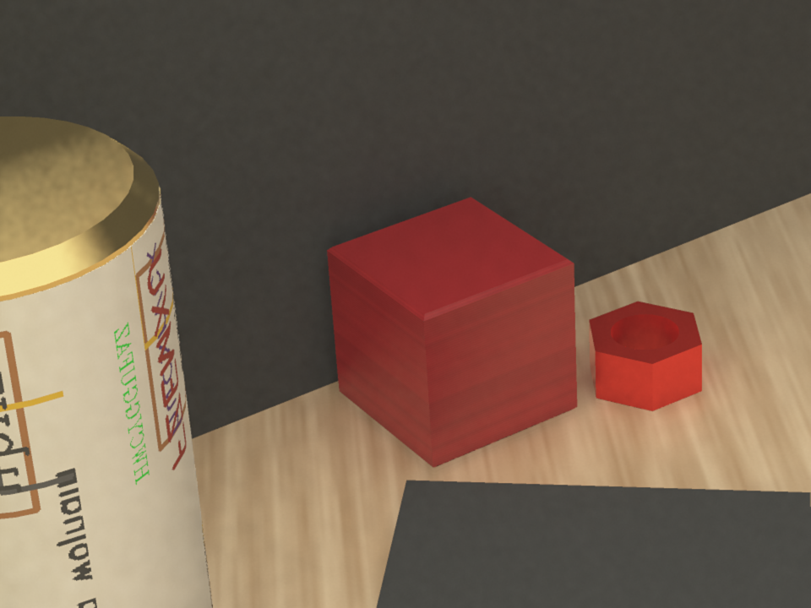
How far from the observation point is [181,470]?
423 millimetres

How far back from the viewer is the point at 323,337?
1.844 feet

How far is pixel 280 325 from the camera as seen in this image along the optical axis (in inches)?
21.77

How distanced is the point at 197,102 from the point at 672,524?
0.463 ft

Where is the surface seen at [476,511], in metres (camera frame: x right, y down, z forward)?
(0.016, 0.046, 0.515)

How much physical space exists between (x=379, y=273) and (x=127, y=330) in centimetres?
14.2

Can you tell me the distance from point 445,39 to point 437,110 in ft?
0.059

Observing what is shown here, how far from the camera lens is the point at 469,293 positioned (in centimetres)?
52.1

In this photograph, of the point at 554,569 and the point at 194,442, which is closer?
the point at 554,569

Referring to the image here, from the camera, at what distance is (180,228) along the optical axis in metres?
0.525

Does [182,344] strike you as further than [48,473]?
Yes

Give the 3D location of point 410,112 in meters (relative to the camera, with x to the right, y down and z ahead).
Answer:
(0.001, -0.046, 0.549)

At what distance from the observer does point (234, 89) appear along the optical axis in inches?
20.39

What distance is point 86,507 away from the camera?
0.403 meters

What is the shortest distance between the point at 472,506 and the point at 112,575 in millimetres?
124

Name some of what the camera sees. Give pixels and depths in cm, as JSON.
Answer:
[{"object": "nut", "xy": [645, 355], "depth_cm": 54.6}]

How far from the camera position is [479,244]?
540mm

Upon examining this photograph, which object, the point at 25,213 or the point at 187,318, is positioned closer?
the point at 25,213
